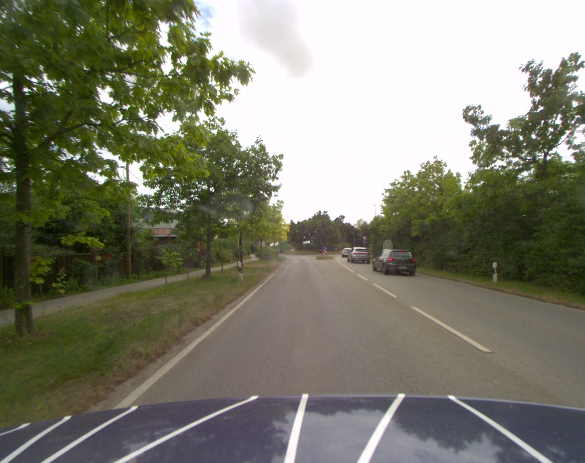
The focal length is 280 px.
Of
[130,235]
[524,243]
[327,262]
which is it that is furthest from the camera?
[327,262]

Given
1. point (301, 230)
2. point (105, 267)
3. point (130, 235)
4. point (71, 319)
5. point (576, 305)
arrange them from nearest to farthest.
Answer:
point (71, 319) < point (576, 305) < point (105, 267) < point (130, 235) < point (301, 230)

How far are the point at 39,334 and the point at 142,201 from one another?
8.24 metres

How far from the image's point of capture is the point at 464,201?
1252cm

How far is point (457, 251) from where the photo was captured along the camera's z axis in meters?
16.6

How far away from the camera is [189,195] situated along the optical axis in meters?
12.8

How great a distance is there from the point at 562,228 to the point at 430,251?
1391 centimetres

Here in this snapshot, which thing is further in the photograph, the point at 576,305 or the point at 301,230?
the point at 301,230

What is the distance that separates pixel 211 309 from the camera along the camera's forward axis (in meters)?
6.83

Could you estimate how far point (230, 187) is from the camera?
503 inches

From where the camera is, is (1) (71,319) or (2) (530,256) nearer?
(1) (71,319)

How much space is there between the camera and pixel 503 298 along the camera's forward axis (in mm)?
9238

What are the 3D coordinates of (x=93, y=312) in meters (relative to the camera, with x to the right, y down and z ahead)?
(-5.39, 2.23, 7.89)

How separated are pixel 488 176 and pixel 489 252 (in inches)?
156

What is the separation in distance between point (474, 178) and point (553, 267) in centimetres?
441

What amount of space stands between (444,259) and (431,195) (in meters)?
5.25

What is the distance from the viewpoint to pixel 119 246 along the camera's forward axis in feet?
54.9

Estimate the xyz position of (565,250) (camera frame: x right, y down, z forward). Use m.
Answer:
(9.44, 0.66, 9.34)

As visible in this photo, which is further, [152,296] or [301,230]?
[301,230]

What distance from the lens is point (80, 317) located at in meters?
7.27

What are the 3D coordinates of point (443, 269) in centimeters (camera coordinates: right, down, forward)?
(1013, 259, 1841)

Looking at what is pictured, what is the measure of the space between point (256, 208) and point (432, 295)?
8333mm

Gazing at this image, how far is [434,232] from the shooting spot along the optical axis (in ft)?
72.5
